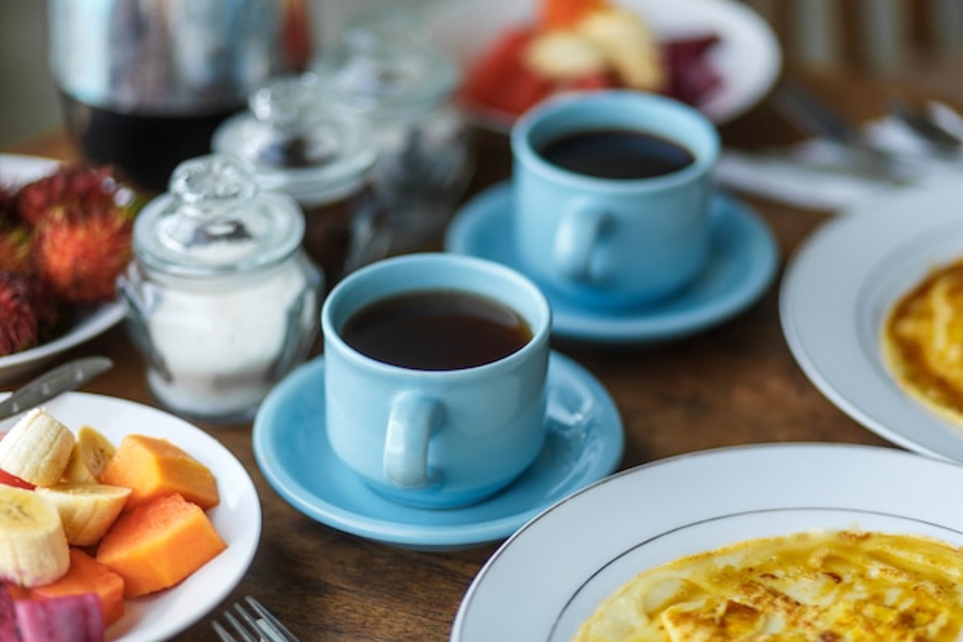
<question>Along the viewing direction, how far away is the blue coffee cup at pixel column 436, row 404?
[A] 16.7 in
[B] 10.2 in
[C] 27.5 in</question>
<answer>C</answer>
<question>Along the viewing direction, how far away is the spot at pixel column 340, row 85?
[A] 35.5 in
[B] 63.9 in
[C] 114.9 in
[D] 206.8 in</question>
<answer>A</answer>
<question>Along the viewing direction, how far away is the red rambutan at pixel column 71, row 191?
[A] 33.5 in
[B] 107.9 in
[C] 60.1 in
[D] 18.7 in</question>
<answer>A</answer>
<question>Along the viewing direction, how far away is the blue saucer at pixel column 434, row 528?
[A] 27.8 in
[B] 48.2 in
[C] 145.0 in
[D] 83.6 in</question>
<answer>A</answer>
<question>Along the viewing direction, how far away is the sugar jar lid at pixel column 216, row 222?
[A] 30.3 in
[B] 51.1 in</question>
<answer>A</answer>
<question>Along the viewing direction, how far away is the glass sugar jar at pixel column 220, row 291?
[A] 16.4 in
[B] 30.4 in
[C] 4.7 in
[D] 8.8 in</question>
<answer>B</answer>
